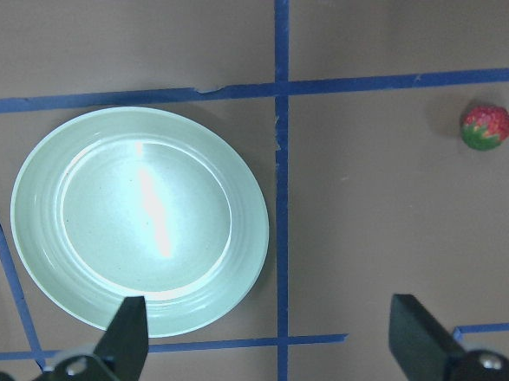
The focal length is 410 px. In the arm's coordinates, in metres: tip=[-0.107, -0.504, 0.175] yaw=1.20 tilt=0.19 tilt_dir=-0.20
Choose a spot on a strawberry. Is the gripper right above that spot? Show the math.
Strawberry: at (485, 127)
Spot straight below the gripper: (251, 181)
Gap right in the picture ≈ 0.165 m
Gap up in the picture ≈ 0.036 m
Picture right, in the arm's axes = (cos(yaw), sin(yaw)) = (cos(1.20), sin(1.20)) = (0.362, 0.932)
Picture up, in the arm's axes = (-sin(yaw), cos(yaw)) = (-0.932, 0.362)
Move = gap right * picture right + gap up * picture up = 0.165 * (0.362, 0.932) + 0.036 * (-0.932, 0.362) = (0.026, 0.167) m
Goal = tip + move = (-0.107, -0.504) + (0.026, 0.167) = (-0.081, -0.337) m
Length of the move = sqrt(0.026^2 + 0.167^2) = 0.169 m
Lined up (within 0.02 m)? 0.169 >= 0.02, so no
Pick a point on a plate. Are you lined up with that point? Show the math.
Plate: at (249, 251)
Spot straight below the gripper: (251, 181)
Gap right in the picture ≈ -0.002 m
Gap up in the picture ≈ -0.063 m
Picture right, in the arm's axes = (cos(yaw), sin(yaw)) = (cos(1.20), sin(1.20)) = (0.362, 0.932)
Picture up, in the arm's axes = (-sin(yaw), cos(yaw)) = (-0.932, 0.362)
Move = gap right * picture right + gap up * picture up = -0.002 * (0.362, 0.932) + (-0.063) * (-0.932, 0.362) = (0.058, -0.025) m
Goal = tip + move = (-0.107, -0.504) + (0.058, -0.025) = (-0.049, -0.529) m
Length of the move = sqrt(0.058^2 + (-0.025)^2) = 0.063 m
Lined up (within 0.02 m)? 0.063 >= 0.02, so no
